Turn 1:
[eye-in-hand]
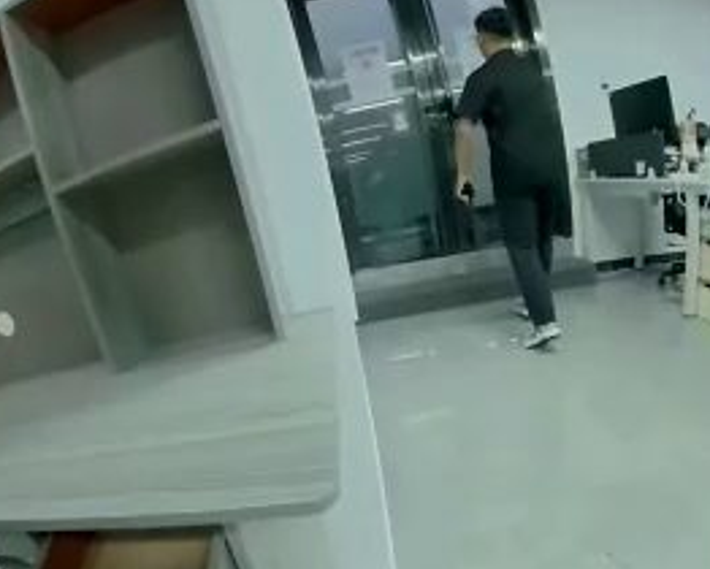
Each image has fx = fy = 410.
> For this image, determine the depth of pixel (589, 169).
10.1 ft
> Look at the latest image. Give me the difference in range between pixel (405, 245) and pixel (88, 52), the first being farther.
9.4 ft
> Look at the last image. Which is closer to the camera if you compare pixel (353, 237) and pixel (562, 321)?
Pixel (562, 321)
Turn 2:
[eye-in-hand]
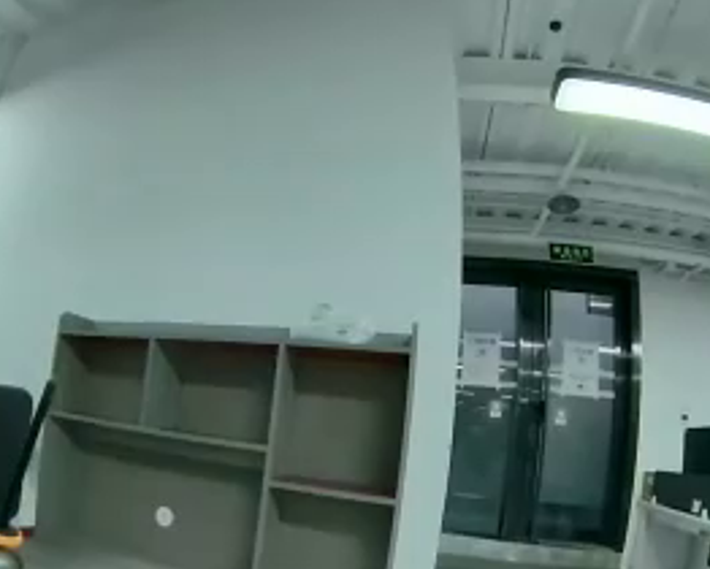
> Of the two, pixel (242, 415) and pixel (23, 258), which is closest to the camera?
Pixel (242, 415)
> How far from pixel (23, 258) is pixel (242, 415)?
3.3 ft
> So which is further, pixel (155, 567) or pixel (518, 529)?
Pixel (518, 529)
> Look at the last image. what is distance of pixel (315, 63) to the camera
3.9 ft
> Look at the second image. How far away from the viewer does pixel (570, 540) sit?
9.5 ft
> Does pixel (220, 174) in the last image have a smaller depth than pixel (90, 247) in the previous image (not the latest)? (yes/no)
No
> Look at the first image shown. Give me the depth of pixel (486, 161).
10.8 ft
